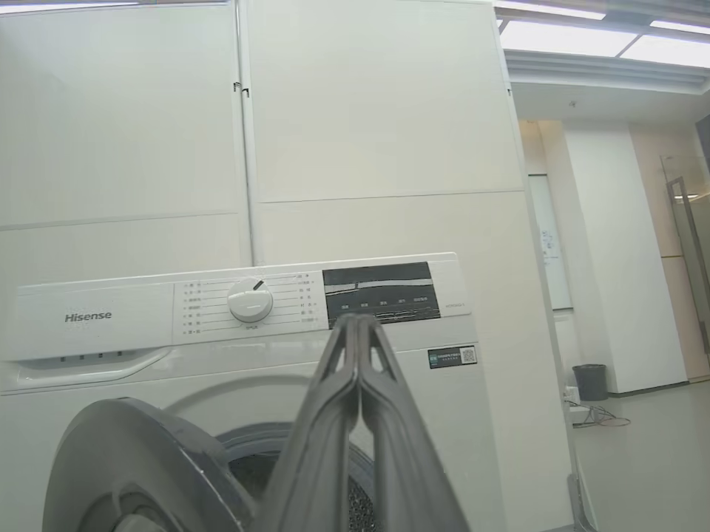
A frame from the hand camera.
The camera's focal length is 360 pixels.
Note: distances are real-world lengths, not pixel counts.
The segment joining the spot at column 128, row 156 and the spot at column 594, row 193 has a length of 360 cm.
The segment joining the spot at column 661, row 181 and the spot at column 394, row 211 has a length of 363 cm.
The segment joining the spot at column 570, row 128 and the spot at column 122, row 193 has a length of 368 cm.
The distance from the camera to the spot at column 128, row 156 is 112 cm.
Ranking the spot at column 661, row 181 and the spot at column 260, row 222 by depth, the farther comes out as the spot at column 661, row 181.
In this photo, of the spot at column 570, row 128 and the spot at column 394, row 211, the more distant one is the spot at column 570, row 128.
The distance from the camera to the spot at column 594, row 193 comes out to 330 cm.
